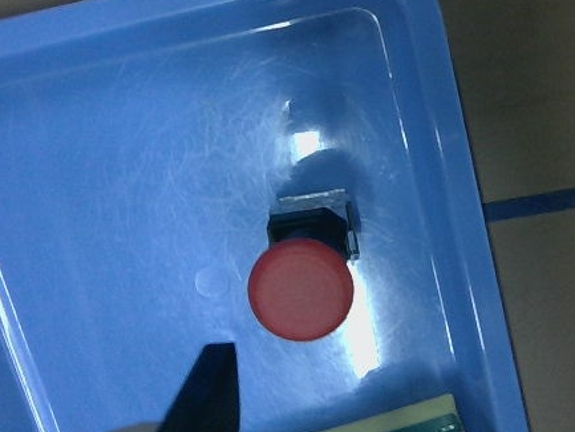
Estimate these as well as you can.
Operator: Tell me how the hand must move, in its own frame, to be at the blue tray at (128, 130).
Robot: left 11.7 cm, up 4.7 cm and forward 10.7 cm
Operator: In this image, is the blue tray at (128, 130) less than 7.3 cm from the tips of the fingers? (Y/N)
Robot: N
